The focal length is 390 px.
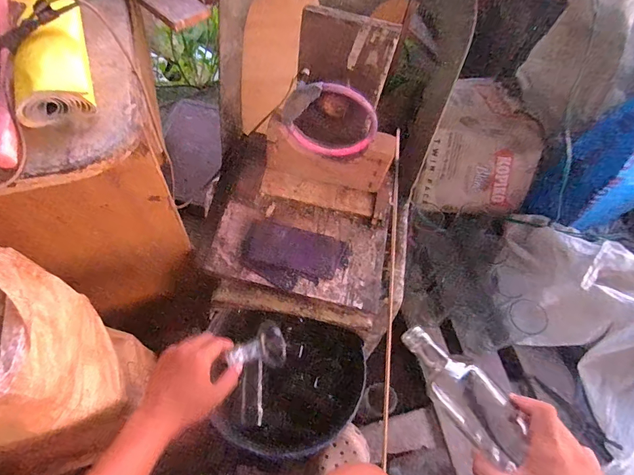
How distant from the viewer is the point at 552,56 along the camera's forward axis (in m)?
1.04

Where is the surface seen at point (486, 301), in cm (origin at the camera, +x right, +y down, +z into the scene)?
(40.2, 15.7, 95.3)

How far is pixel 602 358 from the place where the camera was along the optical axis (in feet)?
2.97

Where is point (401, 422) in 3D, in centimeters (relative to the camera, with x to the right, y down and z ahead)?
(19.1, 42.4, 87.4)

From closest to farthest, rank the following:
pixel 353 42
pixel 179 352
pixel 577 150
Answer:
pixel 179 352
pixel 353 42
pixel 577 150

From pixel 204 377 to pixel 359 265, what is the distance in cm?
31.5

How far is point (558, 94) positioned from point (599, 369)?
669 mm

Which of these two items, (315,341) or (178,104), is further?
(178,104)

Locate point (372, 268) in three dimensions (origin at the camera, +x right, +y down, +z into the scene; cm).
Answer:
(9.4, 5.6, 67.1)

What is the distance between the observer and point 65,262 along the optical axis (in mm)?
586

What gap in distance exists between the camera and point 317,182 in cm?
72.8

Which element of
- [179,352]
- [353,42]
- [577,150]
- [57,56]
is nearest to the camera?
[57,56]

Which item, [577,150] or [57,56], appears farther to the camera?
[577,150]

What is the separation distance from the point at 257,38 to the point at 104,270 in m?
1.03

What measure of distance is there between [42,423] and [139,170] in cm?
30.4

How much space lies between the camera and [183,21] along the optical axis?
0.51 m

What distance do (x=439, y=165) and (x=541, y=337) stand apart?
475mm

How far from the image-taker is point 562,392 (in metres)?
0.92

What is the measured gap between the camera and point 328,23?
22.41 inches

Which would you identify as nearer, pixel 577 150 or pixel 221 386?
pixel 221 386

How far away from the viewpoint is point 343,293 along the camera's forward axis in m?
0.64

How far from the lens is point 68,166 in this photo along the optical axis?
14.55 inches

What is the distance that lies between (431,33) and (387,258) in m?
0.36
